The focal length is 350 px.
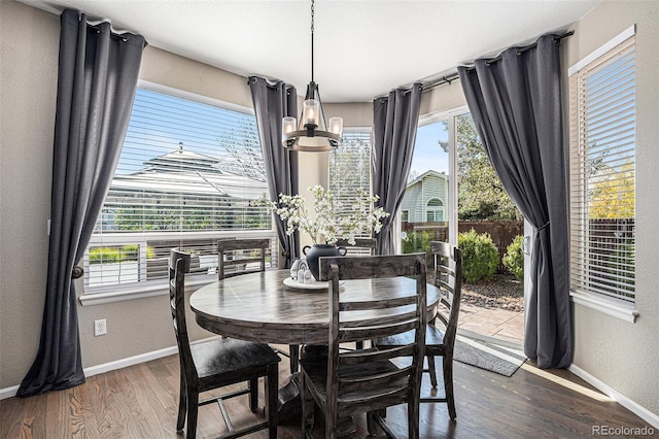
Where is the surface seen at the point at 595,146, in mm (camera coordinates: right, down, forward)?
(1991, -543, 2584)

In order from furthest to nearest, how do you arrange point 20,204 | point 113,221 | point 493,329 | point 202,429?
point 493,329 > point 113,221 > point 20,204 > point 202,429

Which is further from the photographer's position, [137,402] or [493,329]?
[493,329]

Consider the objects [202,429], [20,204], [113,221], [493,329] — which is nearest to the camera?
[202,429]

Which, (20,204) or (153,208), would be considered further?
(153,208)

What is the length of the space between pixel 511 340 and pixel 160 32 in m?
4.09

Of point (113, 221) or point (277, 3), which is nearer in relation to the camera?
point (277, 3)

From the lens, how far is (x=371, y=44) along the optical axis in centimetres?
295

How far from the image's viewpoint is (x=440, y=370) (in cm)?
274

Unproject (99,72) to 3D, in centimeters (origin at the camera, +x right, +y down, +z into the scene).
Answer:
(-172, -110, 258)

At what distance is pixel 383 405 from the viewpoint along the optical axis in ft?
5.05

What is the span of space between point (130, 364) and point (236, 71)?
2.87 m

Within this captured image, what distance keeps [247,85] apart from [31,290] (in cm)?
258

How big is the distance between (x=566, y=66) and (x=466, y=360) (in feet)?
8.32

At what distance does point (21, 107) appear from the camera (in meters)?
2.40

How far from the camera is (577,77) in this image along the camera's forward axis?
107 inches

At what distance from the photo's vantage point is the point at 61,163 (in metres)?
2.44

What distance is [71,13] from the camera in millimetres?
2471

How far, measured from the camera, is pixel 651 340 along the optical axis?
6.86 feet

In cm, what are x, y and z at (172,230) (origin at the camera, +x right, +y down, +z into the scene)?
(-144, 10, 318)

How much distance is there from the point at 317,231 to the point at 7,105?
229cm

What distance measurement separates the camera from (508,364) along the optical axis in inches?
112

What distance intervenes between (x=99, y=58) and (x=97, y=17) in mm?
306
